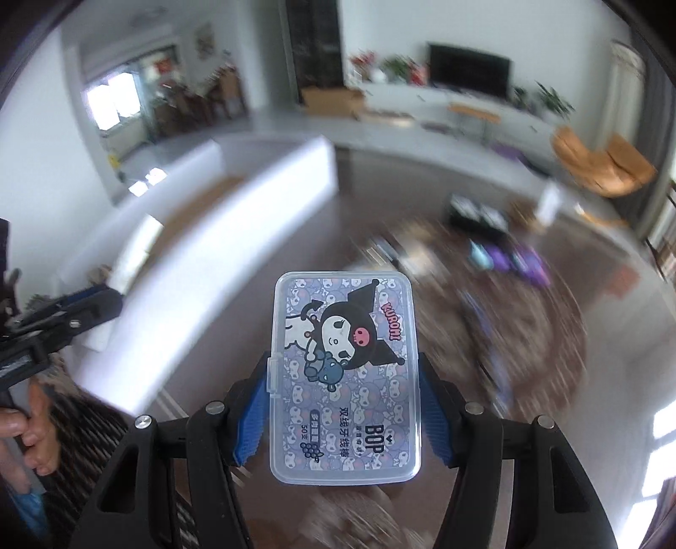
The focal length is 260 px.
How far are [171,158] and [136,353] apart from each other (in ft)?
11.247

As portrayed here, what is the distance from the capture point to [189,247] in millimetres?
245

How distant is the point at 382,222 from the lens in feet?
1.247

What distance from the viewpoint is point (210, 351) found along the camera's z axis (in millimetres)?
265

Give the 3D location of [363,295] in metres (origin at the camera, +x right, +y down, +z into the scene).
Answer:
(0.009, 0.002, 0.105)

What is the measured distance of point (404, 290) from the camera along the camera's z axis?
107 mm

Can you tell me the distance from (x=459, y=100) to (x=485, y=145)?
55.9cm

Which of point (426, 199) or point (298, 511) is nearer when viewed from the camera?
point (298, 511)

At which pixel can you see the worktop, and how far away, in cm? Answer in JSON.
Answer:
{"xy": [380, 211], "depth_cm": 40.1}

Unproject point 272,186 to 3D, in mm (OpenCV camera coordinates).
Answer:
(-95, -141, 325)

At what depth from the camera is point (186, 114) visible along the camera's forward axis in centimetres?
310.7

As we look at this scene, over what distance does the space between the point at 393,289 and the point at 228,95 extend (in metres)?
4.575

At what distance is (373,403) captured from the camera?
0.090m

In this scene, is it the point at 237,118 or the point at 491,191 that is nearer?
the point at 491,191

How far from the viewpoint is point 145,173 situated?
2328mm

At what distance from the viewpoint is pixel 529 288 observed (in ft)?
0.938

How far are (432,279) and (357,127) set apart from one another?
99.54 inches

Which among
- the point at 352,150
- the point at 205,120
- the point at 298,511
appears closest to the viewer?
the point at 298,511
